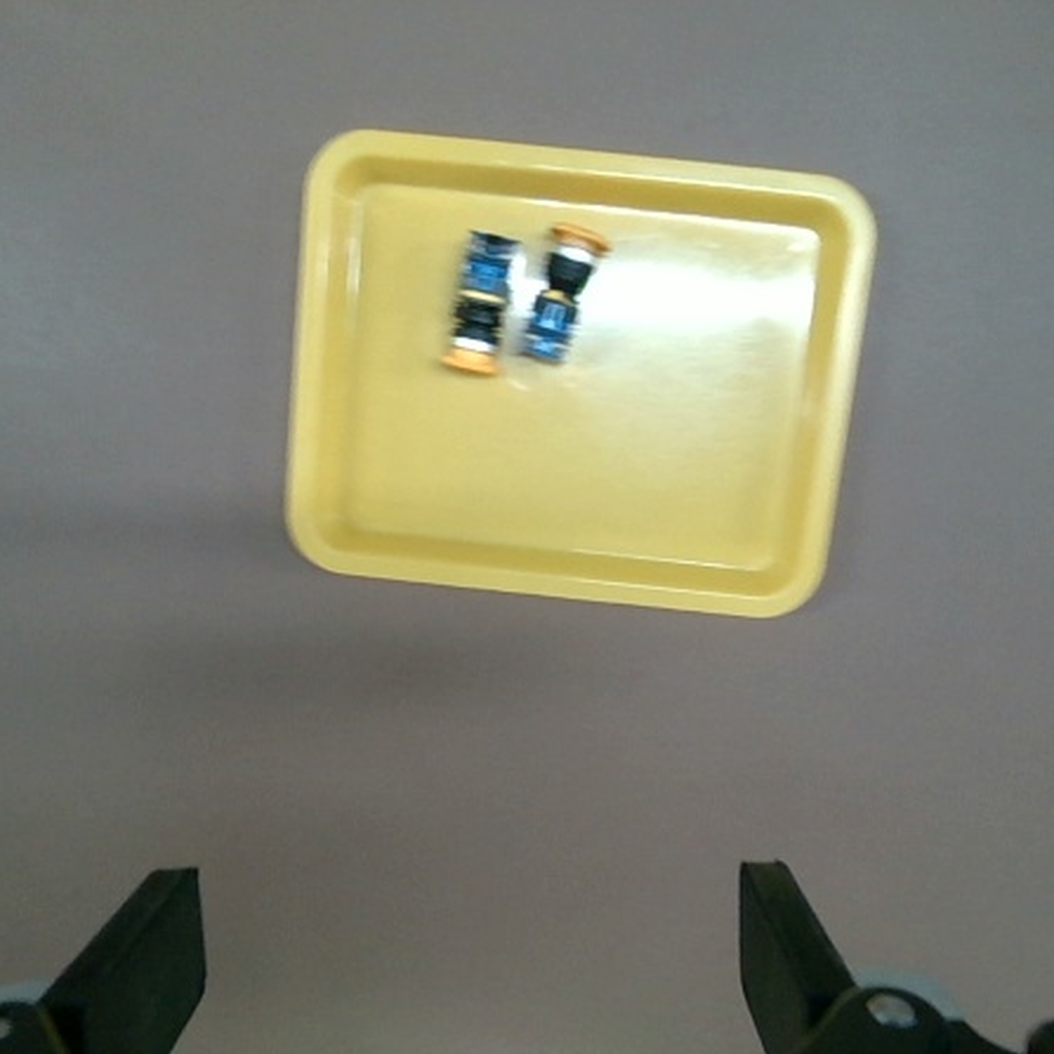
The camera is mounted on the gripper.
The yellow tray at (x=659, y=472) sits 581 mm from the camera.
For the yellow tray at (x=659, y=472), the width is 334 mm.
